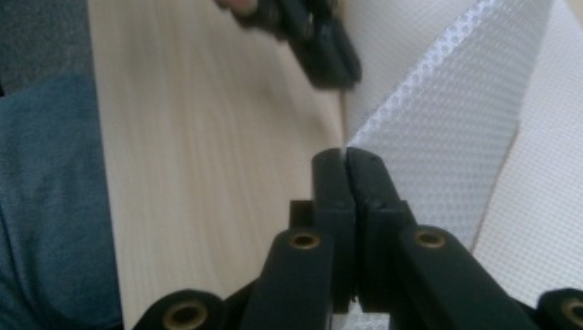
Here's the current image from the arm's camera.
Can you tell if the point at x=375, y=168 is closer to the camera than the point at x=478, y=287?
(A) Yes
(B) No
B
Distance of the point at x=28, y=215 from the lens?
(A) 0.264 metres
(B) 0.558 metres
A
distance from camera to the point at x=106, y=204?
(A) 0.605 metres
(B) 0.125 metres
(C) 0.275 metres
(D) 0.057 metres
C
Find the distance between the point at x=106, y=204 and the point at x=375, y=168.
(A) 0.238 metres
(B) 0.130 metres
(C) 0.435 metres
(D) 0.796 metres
A
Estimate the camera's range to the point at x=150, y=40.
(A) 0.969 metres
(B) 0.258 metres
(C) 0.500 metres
B
